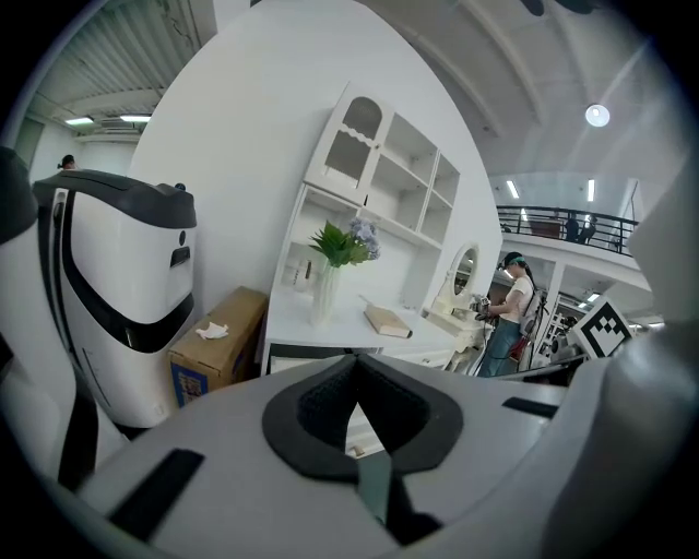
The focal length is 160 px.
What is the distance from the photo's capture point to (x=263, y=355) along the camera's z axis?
0.41 meters

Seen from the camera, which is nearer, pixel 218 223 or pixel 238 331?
pixel 238 331

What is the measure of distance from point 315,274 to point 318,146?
0.69 m

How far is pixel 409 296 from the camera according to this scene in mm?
1275

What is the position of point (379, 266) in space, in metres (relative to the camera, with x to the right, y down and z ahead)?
(0.201, -0.083, 1.196)

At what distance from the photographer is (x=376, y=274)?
1.20m

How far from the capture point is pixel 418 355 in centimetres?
68.4

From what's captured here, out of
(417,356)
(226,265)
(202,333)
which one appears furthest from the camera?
(226,265)

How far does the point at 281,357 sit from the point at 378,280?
0.89 metres

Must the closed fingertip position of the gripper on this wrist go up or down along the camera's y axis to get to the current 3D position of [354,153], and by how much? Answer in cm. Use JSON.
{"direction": "up", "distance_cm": 64.4}

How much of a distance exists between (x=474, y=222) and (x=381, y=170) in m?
1.44

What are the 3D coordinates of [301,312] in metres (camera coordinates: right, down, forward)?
(-0.189, 0.131, 0.599)

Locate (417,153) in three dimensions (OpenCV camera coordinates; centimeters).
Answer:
(48.0, -91.6, 99.0)

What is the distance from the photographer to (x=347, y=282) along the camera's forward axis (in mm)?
1117

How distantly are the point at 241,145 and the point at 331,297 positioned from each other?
942mm

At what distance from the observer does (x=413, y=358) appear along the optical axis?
0.67m

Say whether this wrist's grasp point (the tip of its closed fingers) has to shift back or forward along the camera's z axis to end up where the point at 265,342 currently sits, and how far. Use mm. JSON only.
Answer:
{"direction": "forward", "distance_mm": 289}

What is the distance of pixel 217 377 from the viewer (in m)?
0.30

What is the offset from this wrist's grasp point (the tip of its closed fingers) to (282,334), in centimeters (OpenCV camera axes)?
(-20.2, 10.4, 31.4)

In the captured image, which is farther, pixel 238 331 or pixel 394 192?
pixel 394 192

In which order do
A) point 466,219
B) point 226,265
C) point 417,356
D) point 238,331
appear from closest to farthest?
point 238,331 → point 417,356 → point 226,265 → point 466,219

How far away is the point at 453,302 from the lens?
5.591 feet

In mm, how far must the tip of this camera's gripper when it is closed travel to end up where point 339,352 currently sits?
717

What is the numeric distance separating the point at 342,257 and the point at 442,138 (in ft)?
5.41

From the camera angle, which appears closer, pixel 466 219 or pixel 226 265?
pixel 226 265

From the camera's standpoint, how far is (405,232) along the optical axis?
971mm

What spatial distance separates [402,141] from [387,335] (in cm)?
122.9
